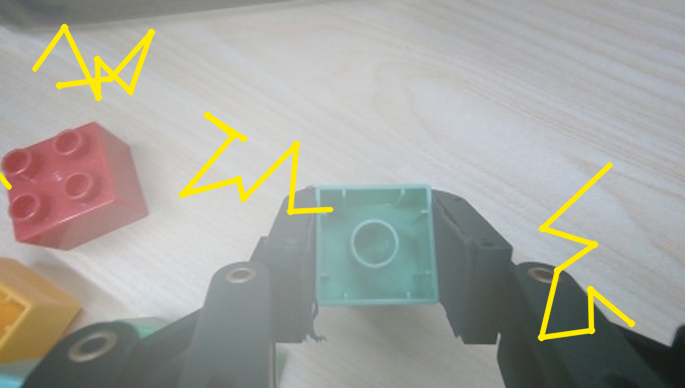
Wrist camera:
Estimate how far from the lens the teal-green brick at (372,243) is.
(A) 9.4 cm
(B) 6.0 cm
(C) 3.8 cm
A
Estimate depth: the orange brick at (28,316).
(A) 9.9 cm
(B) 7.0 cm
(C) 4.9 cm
A
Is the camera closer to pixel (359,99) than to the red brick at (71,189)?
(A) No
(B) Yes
A
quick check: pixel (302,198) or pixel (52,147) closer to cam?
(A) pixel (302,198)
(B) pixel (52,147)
A
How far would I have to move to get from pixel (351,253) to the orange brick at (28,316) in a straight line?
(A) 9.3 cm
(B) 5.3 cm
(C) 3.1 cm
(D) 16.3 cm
A
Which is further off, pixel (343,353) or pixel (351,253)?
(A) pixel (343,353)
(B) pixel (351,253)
A
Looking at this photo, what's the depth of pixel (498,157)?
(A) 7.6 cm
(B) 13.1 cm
B
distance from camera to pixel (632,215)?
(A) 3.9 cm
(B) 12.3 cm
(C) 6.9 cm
B
